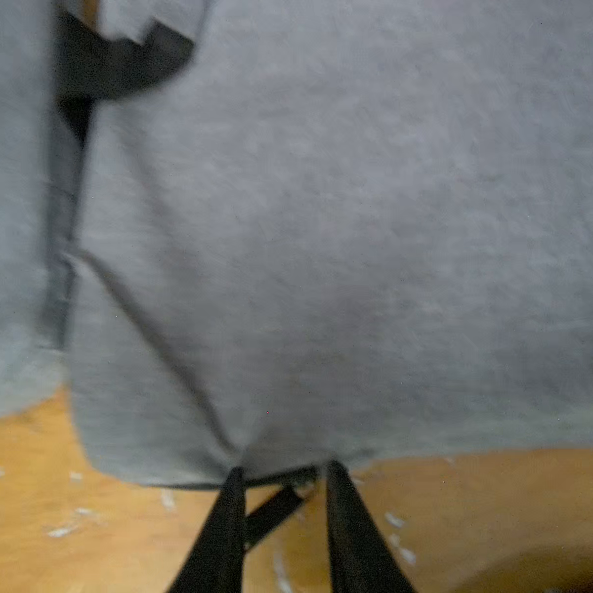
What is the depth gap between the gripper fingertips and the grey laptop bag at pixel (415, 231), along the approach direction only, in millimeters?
39 mm
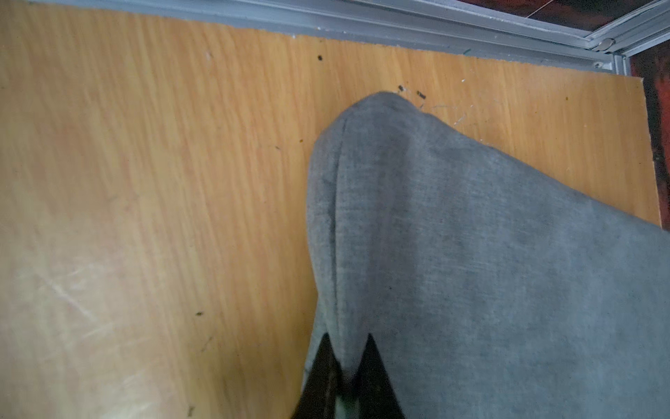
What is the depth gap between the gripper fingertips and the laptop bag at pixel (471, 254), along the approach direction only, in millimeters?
41 mm
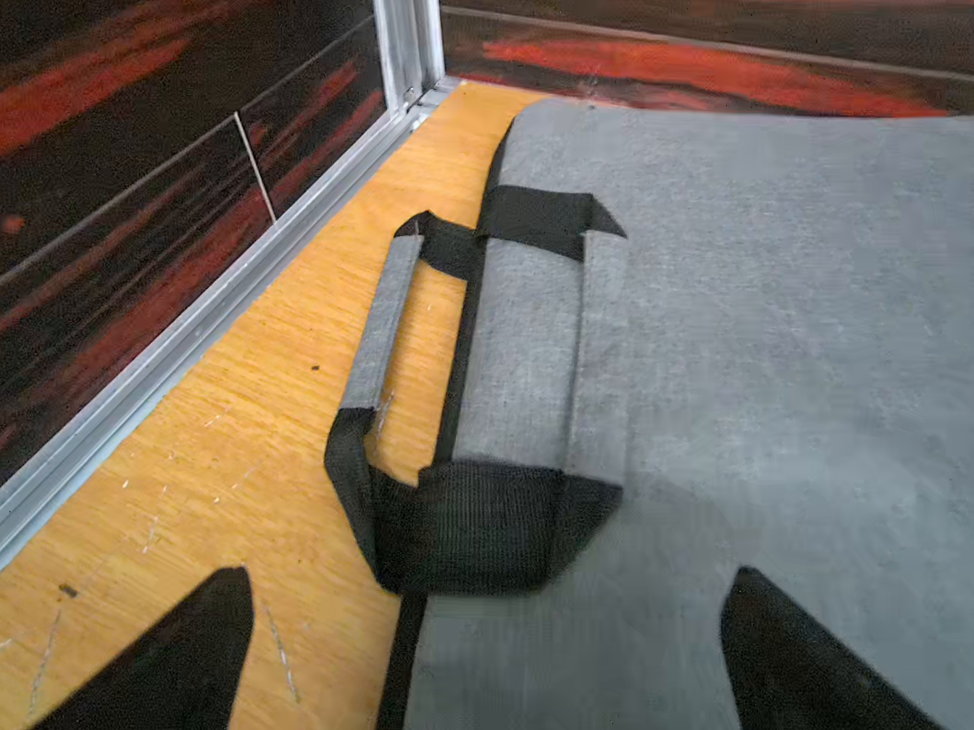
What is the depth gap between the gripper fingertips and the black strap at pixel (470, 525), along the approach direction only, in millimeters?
39 mm
